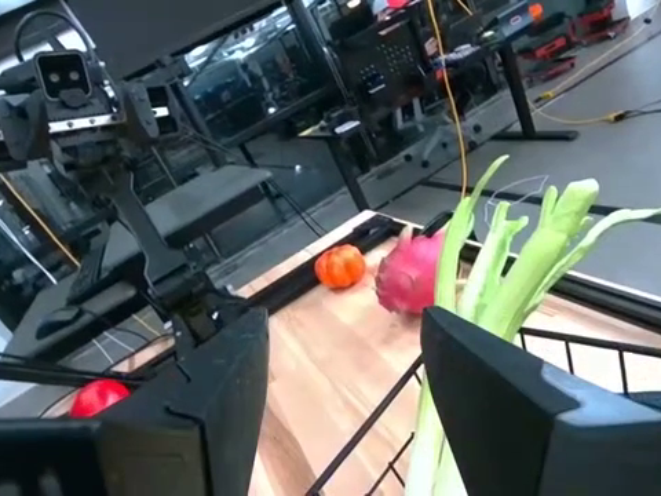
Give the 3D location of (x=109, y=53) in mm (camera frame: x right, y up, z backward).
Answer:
(-1534, 1351, -2993)

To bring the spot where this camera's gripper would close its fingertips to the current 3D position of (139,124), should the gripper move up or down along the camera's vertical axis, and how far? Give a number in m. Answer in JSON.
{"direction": "up", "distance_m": 0.146}

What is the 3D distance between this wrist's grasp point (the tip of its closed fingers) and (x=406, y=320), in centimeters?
48.0

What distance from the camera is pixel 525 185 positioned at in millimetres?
2706

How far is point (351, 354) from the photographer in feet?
1.84

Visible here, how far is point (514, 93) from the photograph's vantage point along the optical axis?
10.709 feet

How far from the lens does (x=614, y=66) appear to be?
3.80 meters

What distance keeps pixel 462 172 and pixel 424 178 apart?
322 mm

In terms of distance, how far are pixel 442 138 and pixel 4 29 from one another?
3.29m

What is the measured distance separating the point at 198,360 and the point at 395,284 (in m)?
0.48

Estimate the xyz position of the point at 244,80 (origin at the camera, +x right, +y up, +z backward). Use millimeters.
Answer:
(-678, 1314, -3459)

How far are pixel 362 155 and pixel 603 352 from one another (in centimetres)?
348.6

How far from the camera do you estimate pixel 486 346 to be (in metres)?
0.08

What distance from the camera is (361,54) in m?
2.30

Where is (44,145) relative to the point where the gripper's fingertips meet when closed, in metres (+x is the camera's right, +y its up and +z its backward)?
(-0.272, 0.114, -0.291)

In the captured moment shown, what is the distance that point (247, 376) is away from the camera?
0.255ft

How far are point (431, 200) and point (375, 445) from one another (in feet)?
9.20

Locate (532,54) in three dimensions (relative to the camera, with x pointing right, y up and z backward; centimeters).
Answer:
(197.3, 189.8, -442.9)

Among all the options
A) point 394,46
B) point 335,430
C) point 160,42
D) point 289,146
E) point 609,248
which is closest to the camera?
point 335,430

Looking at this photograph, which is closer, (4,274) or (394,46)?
(394,46)

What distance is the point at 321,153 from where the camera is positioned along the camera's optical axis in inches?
149.99

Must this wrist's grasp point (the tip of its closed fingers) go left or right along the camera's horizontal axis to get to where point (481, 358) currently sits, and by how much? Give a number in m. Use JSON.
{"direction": "right", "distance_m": 0.020}

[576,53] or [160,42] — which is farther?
[576,53]

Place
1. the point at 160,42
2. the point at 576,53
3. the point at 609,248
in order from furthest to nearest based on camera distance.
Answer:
the point at 576,53 > the point at 160,42 > the point at 609,248

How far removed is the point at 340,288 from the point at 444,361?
628 millimetres

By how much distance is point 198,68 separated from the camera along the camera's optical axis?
10.829 feet

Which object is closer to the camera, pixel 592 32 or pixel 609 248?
pixel 609 248
